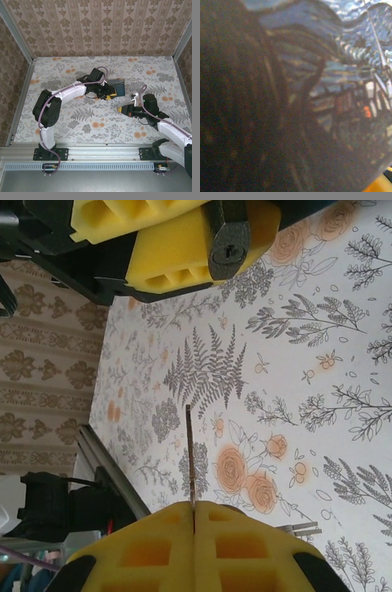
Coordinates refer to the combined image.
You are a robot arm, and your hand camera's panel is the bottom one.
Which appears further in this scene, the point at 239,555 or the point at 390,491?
the point at 390,491

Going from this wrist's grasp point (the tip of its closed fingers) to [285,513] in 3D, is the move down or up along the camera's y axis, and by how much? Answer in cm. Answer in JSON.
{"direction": "down", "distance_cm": 4.6}

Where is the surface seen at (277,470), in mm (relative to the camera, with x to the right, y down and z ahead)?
(59, 54, 232)

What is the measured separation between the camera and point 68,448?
775 mm

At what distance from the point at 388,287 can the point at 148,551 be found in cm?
18.6

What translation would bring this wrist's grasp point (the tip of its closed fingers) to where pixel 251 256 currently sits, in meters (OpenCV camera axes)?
(0.021, -0.088, 0.025)

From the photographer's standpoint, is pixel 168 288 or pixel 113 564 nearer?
pixel 113 564

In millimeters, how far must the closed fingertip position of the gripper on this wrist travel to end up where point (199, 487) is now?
227

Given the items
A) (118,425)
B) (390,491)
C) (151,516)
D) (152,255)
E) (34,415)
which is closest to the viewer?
(151,516)

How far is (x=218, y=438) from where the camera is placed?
297 millimetres

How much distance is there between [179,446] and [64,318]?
1.659ft

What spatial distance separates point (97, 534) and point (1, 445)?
1.103 feet

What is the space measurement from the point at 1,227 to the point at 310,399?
190mm

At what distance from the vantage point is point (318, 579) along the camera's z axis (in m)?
0.055

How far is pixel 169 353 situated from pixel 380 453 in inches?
11.07

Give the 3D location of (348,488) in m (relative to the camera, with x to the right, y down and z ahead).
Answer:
(0.088, 0.053, 0.185)

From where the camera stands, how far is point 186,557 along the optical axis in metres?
0.062

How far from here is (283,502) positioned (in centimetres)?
22.4

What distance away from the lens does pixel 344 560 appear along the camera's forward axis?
182 mm

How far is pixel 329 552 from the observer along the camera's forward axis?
0.190m

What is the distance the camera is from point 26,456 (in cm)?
73.1

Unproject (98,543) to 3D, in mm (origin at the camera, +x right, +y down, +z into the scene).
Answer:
(-21, 32, 68)

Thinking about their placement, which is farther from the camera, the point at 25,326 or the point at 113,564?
the point at 25,326

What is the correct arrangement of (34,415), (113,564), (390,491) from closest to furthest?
(113,564), (390,491), (34,415)

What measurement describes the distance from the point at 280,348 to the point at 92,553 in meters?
0.211

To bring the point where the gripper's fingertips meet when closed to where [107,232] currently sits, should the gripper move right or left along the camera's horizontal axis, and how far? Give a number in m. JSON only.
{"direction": "left", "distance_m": 0.027}

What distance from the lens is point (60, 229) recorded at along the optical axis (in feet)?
0.317
